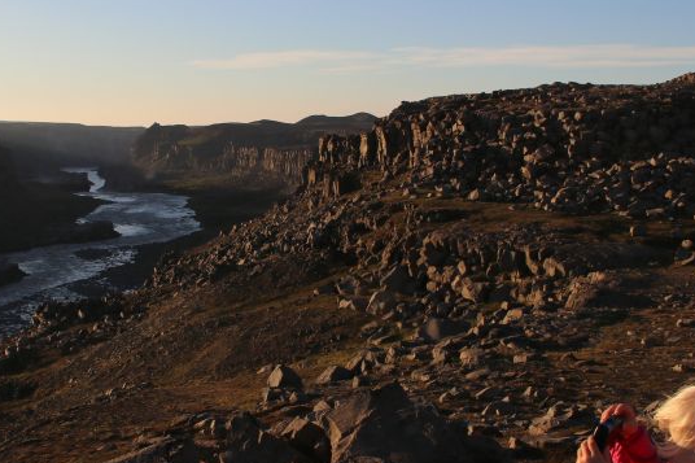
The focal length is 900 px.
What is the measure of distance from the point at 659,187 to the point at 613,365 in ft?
50.7

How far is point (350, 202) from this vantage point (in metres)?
40.8

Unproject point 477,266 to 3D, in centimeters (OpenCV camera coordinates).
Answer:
(422, 114, 2993)

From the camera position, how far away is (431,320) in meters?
24.0

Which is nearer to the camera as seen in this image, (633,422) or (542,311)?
(633,422)

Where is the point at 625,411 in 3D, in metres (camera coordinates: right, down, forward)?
(1.31, 0.85, 4.42)

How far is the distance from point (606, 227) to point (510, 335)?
9937 mm

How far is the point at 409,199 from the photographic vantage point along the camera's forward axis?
38532 mm

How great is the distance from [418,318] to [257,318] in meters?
7.51

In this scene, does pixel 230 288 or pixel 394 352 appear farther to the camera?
pixel 230 288

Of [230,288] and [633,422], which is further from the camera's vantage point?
[230,288]

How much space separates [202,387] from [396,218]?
1312cm

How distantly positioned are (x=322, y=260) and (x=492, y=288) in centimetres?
1080

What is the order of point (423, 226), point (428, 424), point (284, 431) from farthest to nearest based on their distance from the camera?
1. point (423, 226)
2. point (284, 431)
3. point (428, 424)

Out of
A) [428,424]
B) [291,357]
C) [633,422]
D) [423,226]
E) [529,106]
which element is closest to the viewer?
[633,422]

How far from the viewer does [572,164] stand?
3532 cm

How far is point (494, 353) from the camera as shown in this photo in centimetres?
1964

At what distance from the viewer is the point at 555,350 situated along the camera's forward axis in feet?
63.7

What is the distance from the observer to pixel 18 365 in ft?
115

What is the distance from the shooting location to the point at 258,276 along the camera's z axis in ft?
125

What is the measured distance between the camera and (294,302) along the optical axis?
3363cm

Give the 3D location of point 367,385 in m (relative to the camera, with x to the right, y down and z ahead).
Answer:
(0.41, 3.25, 19.11)

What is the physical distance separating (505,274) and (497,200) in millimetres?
6978
